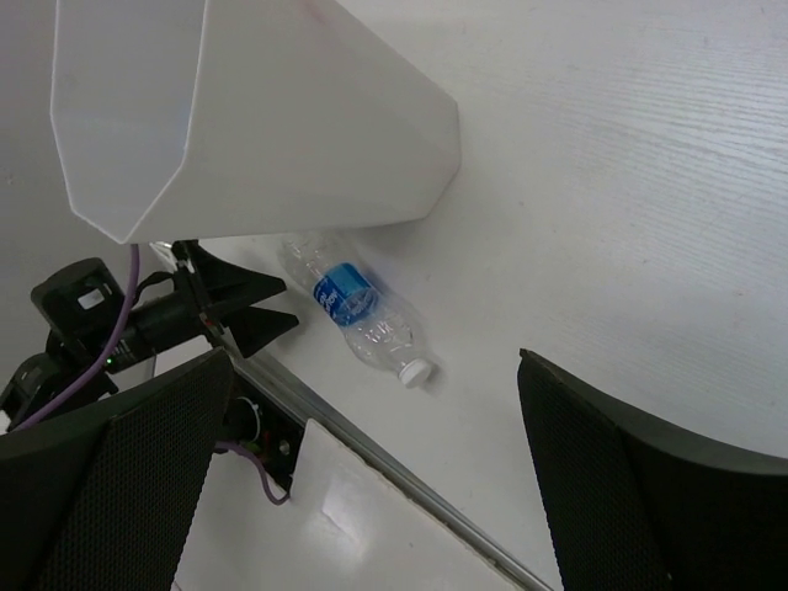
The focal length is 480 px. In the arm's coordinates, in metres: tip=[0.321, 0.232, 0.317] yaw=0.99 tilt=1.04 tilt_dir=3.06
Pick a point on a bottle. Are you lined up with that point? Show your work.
Bottle: at (366, 317)
Going straight down, the gripper lands at: (626, 318)
Offset right in the image: about -0.268 m
Offset up in the image: about -0.009 m
Image right, in the arm's axes = (cos(yaw), sin(yaw)) = (cos(0.99), sin(0.99)) = (0.549, 0.836)
Image up, in the arm's axes = (-sin(yaw), cos(yaw)) = (-0.836, 0.549)
Move = offset right * image right + offset up * image up = -0.268 * (0.549, 0.836) + (-0.009) * (-0.836, 0.549) = (-0.140, -0.229) m
Goal = tip + move = (0.321, 0.232) + (-0.140, -0.229) = (0.181, 0.003) m
Distance to move = sqrt((-0.140)^2 + (-0.229)^2) = 0.268 m
Lined up (within 0.02 m)? 0.268 >= 0.02, so no
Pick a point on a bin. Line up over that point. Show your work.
Bin: at (308, 123)
Going straight down, the gripper lands at: (626, 318)
Offset right in the image: about -0.137 m
Offset up in the image: about 0.125 m
Image right, in the arm's axes = (cos(yaw), sin(yaw)) = (cos(0.99), sin(0.99)) = (0.549, 0.836)
Image up, in the arm's axes = (-sin(yaw), cos(yaw)) = (-0.836, 0.549)
Move = offset right * image right + offset up * image up = -0.137 * (0.549, 0.836) + 0.125 * (-0.836, 0.549) = (-0.180, -0.046) m
Goal = tip + move = (0.321, 0.232) + (-0.180, -0.046) = (0.141, 0.186) m
Distance to move = sqrt((-0.180)^2 + (-0.046)^2) = 0.186 m
Lined up before the move (within 0.02 m)? 0.186 >= 0.02, so no
